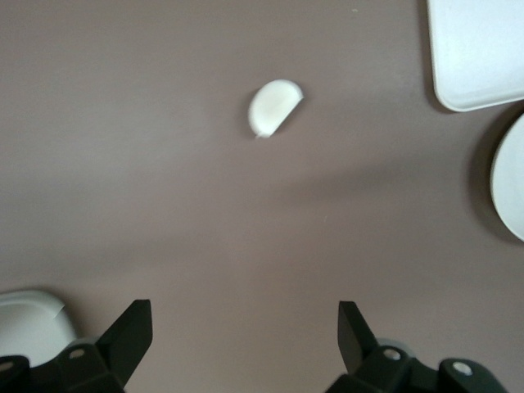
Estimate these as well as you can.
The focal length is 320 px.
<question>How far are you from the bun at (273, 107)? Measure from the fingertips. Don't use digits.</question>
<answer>twenty-four centimetres</answer>
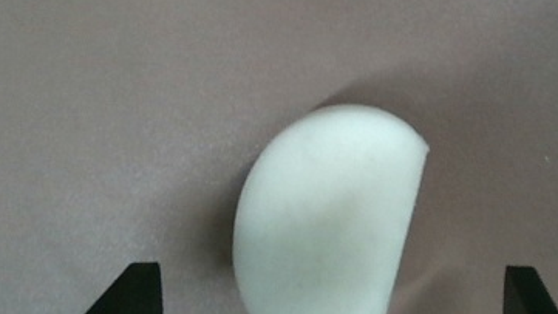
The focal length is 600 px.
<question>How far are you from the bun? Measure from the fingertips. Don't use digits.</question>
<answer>three centimetres</answer>
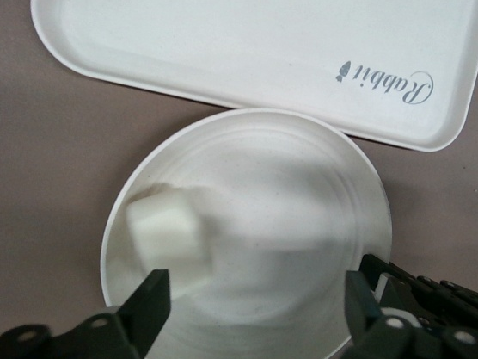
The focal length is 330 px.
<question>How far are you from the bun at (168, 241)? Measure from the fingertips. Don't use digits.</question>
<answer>eight centimetres</answer>
